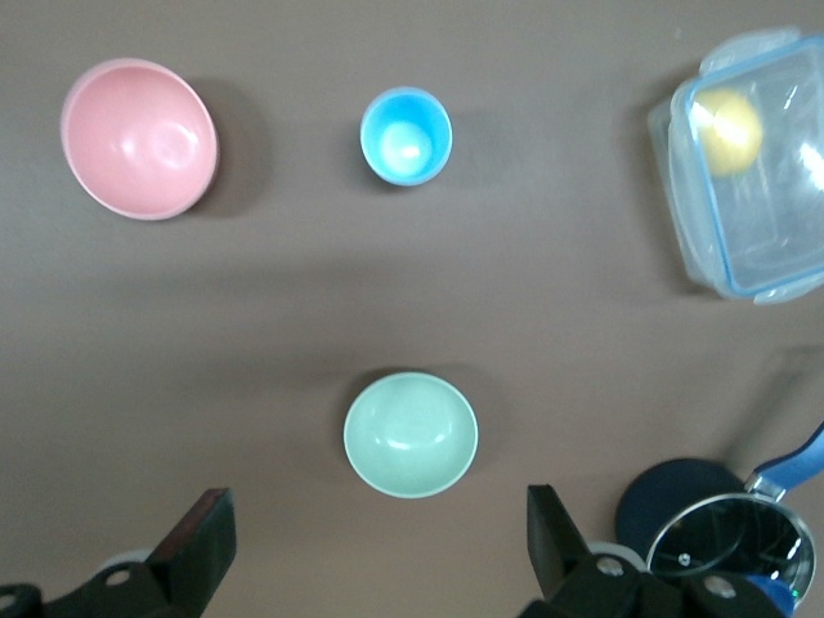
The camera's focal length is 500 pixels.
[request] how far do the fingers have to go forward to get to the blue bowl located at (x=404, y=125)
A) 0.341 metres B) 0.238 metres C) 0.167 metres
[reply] A)
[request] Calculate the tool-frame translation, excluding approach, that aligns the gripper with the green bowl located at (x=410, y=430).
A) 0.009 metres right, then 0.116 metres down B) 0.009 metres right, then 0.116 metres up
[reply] A)
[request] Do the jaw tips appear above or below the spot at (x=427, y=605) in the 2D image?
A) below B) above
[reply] B)
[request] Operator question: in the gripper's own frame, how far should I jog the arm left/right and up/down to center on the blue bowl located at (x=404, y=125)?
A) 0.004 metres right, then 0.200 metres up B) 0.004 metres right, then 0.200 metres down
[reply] A)
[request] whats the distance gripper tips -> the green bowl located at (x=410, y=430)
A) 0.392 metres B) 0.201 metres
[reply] A)
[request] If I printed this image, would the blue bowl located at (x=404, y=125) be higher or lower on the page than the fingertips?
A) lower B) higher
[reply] B)
